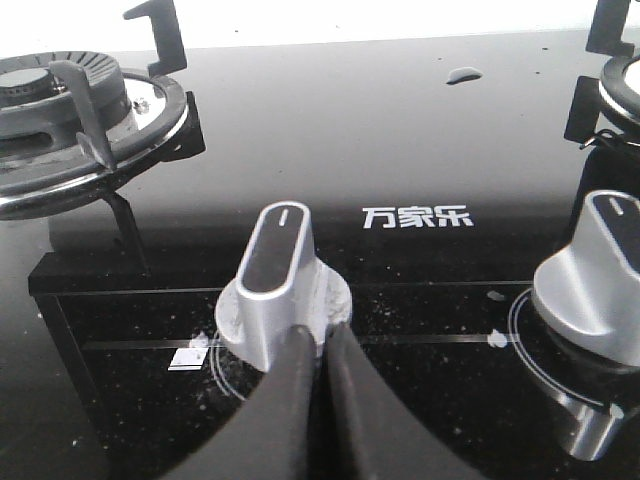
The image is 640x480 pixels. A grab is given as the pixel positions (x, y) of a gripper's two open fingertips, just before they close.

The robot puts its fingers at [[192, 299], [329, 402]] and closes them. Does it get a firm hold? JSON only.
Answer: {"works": true}

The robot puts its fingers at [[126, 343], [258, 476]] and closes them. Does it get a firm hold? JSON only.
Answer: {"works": false, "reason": "misses"}

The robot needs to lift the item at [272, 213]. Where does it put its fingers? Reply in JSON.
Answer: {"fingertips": [[184, 337], [384, 303]]}

